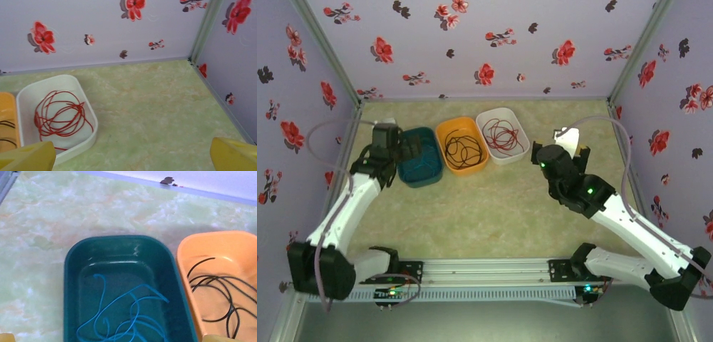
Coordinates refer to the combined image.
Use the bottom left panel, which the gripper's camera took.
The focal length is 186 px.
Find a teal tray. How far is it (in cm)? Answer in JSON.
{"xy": [70, 303], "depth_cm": 26.0}
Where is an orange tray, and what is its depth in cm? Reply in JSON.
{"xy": [191, 255], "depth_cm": 34.6}
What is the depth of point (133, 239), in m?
0.292
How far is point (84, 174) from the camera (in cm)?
44.1
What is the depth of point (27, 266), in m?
0.331
